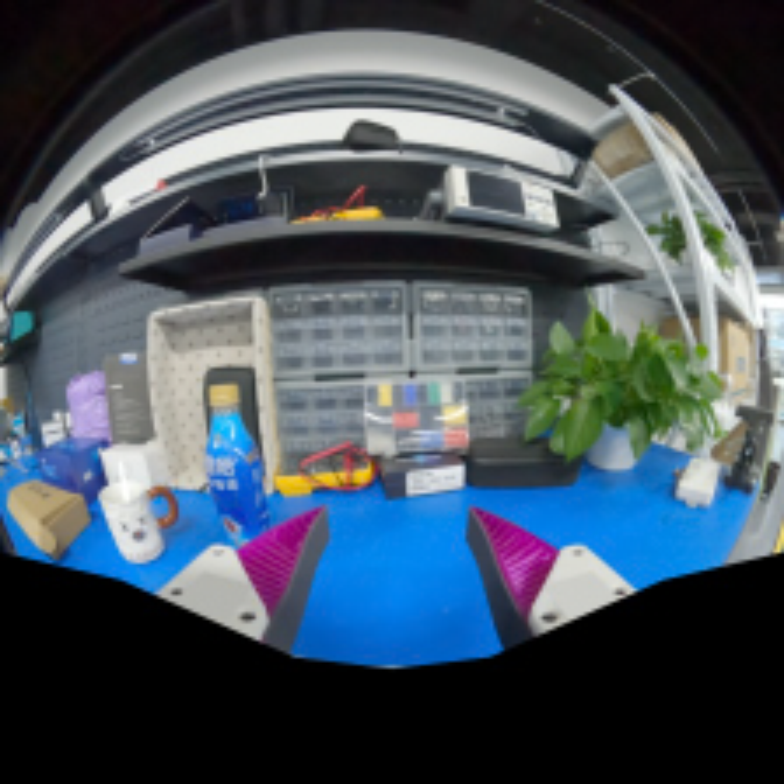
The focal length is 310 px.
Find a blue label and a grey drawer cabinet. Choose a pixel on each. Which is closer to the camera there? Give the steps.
Blue label: at (232, 467), depth ≈ 24.4 cm
Grey drawer cabinet: at (397, 344), depth ≈ 59.8 cm
Depths: 24.4 < 59.8
Closer to the camera: blue label
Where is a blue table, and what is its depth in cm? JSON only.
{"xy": [393, 561], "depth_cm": 31.9}
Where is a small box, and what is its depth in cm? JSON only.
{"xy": [418, 428], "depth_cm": 56.2}
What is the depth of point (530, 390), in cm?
55.7
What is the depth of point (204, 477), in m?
0.518
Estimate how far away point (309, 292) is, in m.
0.563
